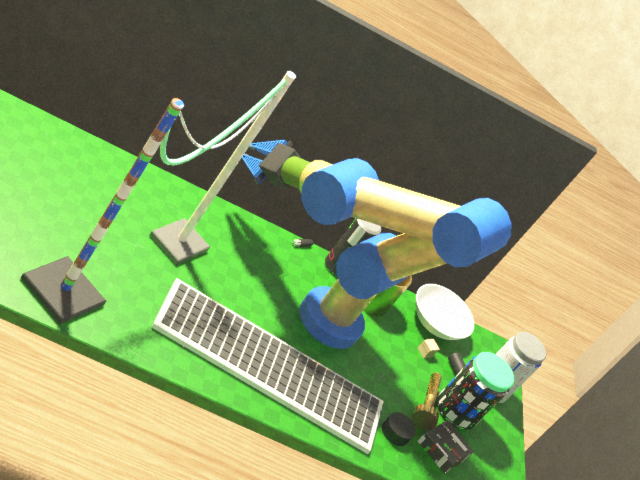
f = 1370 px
What's the z-distance of the cap located at (398, 429) from the camera, in centimeters? 242
For this image, is the cube located at (428, 348) less than 100 centimeters away from the camera? Answer yes or no. no
Any idea how far the cap located at (398, 429) is from the cube located at (428, 348), in centimeters? 25
How far off is the jar located at (475, 390) from whoever took this picture, in centimeters? 248
Would you say the keyboard located at (269, 365) lies more than 150 centimeters from where the camera is? Answer yes or no. yes
